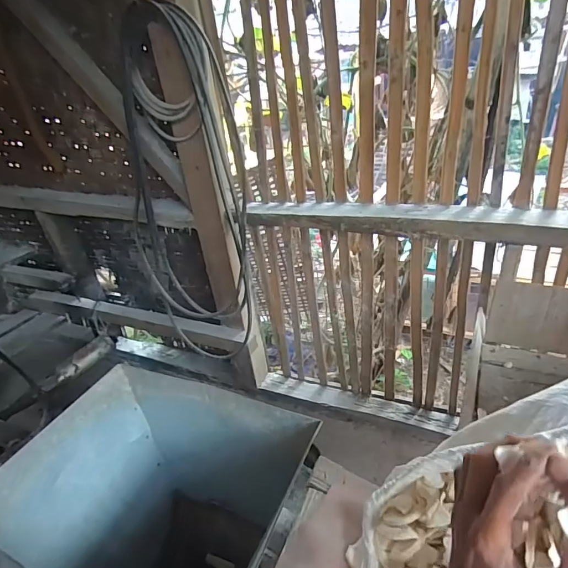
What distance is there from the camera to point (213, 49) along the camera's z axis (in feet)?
3.033

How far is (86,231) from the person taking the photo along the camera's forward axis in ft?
4.866

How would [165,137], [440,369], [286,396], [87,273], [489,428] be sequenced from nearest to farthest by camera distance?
1. [489,428]
2. [165,137]
3. [440,369]
4. [286,396]
5. [87,273]

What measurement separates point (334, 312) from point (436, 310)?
0.936ft

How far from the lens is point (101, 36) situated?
108.7cm

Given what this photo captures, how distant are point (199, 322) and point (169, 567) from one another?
2.669 feet

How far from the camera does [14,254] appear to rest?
1.781 metres

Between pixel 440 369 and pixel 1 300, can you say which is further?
pixel 1 300

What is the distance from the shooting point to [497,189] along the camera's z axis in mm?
882

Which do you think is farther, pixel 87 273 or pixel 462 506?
pixel 87 273

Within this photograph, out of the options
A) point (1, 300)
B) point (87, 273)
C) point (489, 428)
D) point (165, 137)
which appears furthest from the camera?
point (1, 300)

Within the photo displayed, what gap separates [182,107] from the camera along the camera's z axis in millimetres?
968

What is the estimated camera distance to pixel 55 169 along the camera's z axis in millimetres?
1386

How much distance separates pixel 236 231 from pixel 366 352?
1.746ft

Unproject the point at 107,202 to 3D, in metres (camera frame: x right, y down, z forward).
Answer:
(-0.534, -0.246, 1.290)

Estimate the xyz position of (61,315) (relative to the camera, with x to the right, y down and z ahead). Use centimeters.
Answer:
(-99.6, 14.2, 189.7)

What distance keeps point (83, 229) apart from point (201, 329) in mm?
579

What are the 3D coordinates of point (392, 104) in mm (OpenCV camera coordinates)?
(227, -372, 873)

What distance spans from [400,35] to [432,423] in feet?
3.280

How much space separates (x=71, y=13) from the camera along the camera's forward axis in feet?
3.548

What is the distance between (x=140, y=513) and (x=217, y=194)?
0.742 meters

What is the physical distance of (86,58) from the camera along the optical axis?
3.667 ft

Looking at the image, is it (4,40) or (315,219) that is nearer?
(315,219)
